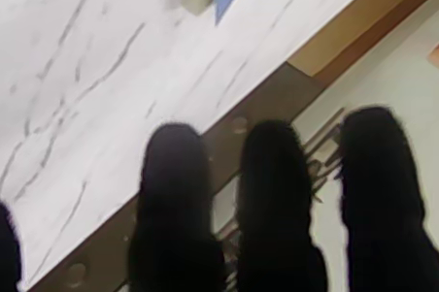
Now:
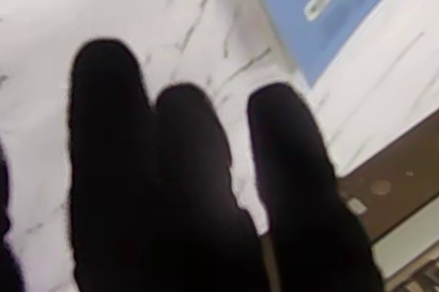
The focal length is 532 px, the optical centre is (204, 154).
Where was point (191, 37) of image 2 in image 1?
[51, 65]
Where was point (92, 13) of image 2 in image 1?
out of view
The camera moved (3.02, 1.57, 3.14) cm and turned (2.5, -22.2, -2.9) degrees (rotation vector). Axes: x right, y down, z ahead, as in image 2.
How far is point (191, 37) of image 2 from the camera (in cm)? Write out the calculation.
Same point in image 1: (51, 65)
Lens distortion: small
Corrected for the turn = (51, 65) rotated by (-2.5, 22.2, 2.9) degrees = (266, 89)
Disparity in x = 266 − 191 = 75 px
Pixels from centre = 266 − 204 = 62 px
Depth = (focal length × move right − pixels from centre × move ahead) / disparity = (532 × 3.02 − 62 × 3.14) / 75 = (1606.64 − 194.68) / 75 = 1411.96 / 75 = 18.8 cm
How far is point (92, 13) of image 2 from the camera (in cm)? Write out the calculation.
Same point in image 1: out of view, so can't triangulate
Depth ≈ 16.1 cm
